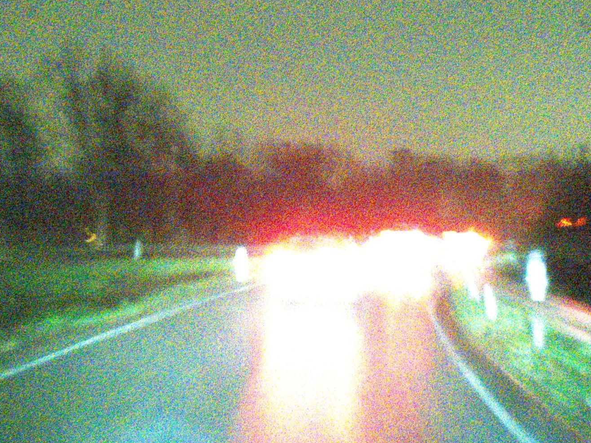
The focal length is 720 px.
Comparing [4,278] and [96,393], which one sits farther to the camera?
[4,278]

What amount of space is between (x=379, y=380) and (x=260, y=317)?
19.7 feet

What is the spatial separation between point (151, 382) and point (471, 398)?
325cm

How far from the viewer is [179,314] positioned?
14.2 meters

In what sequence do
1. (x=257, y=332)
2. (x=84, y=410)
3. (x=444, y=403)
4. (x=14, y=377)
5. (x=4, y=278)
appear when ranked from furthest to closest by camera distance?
(x=4, y=278) → (x=257, y=332) → (x=14, y=377) → (x=444, y=403) → (x=84, y=410)

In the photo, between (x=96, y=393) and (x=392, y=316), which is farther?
(x=392, y=316)

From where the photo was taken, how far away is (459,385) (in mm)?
7671

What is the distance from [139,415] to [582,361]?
5.10 m

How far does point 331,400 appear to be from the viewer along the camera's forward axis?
6.71m

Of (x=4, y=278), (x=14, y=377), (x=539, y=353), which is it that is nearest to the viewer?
(x=14, y=377)

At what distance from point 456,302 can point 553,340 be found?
6779 mm

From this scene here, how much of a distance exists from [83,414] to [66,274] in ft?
79.7

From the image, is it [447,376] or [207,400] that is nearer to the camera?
[207,400]

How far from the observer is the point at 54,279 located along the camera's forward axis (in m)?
27.5

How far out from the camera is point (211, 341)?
1048 centimetres

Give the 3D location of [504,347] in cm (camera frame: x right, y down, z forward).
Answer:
(283, 162, 969)

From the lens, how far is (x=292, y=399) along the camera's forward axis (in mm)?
6943

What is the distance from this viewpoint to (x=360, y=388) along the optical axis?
24.1 ft

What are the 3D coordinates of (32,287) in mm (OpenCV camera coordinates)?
(-8937, 2162, 24827)

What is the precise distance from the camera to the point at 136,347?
386 inches

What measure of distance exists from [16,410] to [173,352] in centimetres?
311

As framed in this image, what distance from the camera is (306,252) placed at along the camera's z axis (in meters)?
14.1

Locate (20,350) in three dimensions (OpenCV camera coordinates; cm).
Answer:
(-356, 159, 943)
